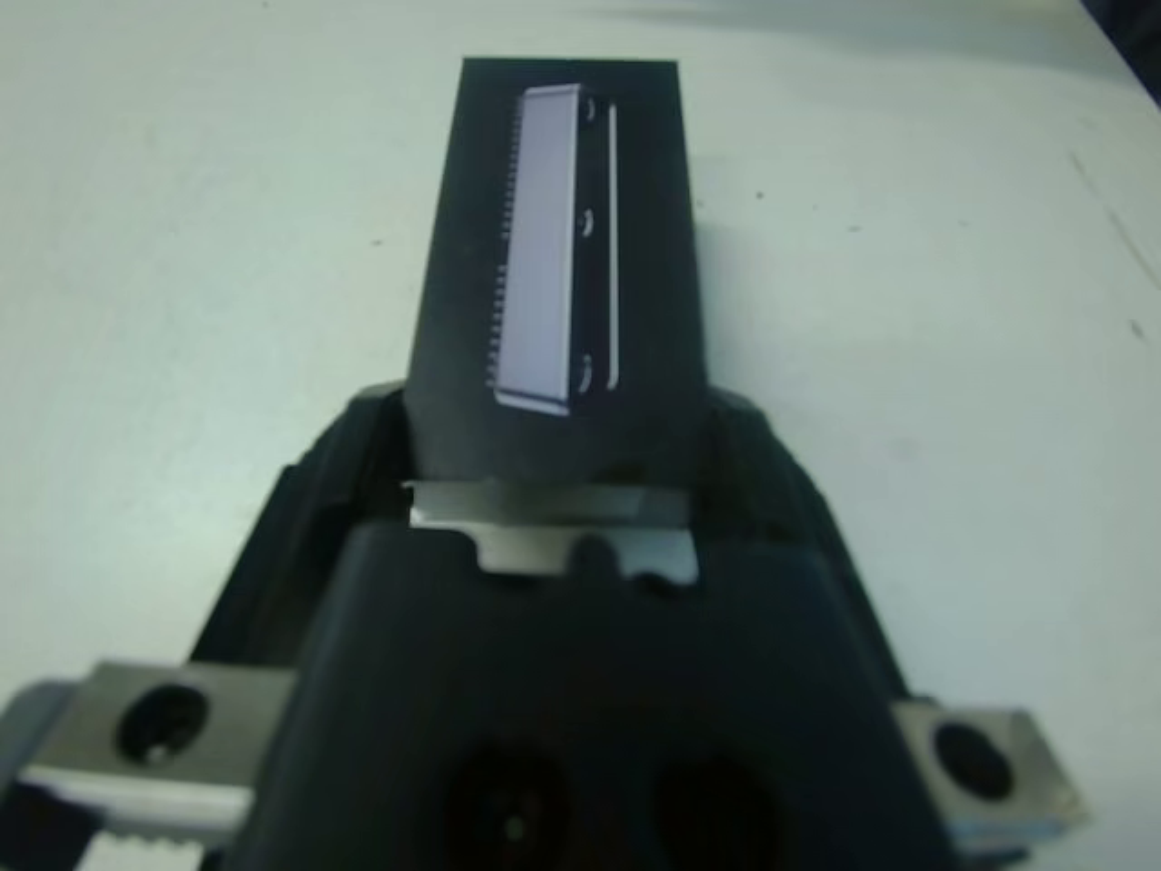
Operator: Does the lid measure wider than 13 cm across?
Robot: No
